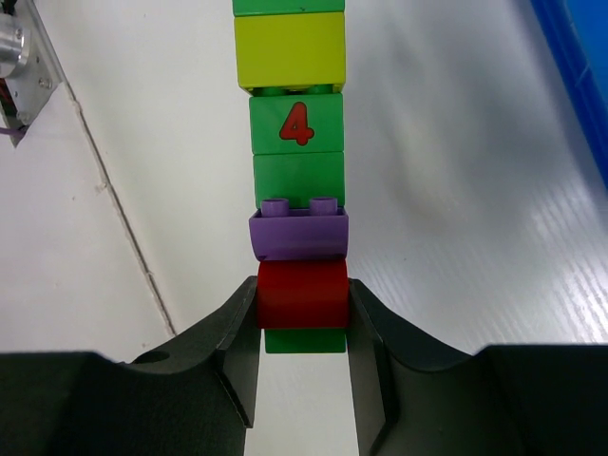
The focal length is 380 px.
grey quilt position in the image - Not in frame.
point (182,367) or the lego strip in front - Point (182,367).
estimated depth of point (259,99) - 5 inches.
